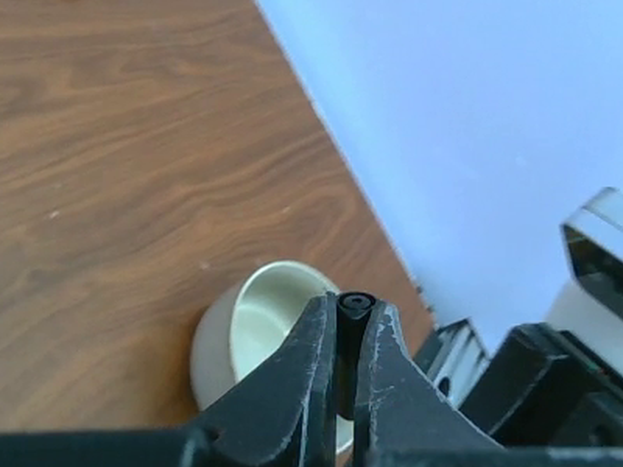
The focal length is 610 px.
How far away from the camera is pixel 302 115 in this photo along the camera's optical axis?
68.4 centimetres

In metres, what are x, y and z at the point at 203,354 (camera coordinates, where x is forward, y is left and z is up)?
(0.417, 0.071, -0.080)

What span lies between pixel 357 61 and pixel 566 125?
261 mm

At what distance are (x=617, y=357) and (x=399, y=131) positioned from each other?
562 millimetres

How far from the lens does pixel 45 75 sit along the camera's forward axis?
0.45 metres

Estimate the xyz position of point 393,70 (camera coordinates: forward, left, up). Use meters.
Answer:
(0.719, -0.099, 0.195)

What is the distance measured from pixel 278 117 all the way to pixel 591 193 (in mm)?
356

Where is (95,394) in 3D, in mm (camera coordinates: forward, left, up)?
(385, 129, -97)

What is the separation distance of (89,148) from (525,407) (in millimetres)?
356

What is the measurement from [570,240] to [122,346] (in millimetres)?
305

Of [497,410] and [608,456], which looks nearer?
[608,456]

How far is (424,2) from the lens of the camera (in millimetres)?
672

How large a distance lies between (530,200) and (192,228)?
1.311 ft

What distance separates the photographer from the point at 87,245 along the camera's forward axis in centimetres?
42.0

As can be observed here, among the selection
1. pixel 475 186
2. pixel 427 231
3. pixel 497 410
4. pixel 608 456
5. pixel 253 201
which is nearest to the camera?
pixel 608 456

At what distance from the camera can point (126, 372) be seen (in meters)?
0.41

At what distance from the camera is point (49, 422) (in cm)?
35.9

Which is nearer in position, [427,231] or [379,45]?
[379,45]

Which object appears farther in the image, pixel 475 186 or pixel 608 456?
pixel 475 186

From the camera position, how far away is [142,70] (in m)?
0.52

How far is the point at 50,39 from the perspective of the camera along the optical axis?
46.2 centimetres

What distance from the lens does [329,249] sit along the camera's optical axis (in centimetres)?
62.4

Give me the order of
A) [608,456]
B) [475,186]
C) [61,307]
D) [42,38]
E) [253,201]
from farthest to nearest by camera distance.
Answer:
1. [475,186]
2. [253,201]
3. [42,38]
4. [61,307]
5. [608,456]
